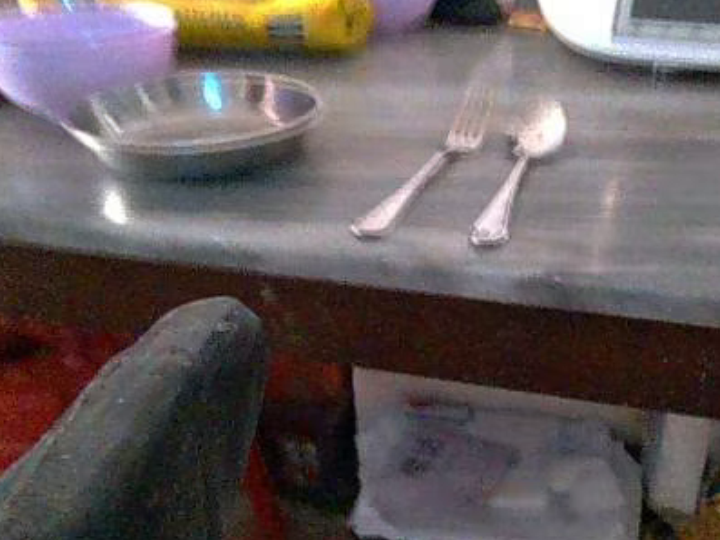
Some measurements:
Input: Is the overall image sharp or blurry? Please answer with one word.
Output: Blurry
Input: So how far away from us is the fork at (421,180) in this picture? Use centimetres. Round it.
Output: The camera's distance to the fork at (421,180) comes out to 43 cm.
Input: Distance between point (4,243) and the fork at (421,180) please
Use centimetres. Round it.
Output: The estimated distance from the fork at (421,180) to point (4,243) is 23 cm.
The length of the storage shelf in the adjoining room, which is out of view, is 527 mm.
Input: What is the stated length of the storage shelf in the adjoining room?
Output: 527 mm
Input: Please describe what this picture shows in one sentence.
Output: The picture shows a grey countertop holding a shallow metal dish, a fork and a spoon, with a purple bowl and a yellow object behind them and a dark, rounded object in the foreground.
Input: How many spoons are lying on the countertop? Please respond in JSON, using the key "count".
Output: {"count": 1}
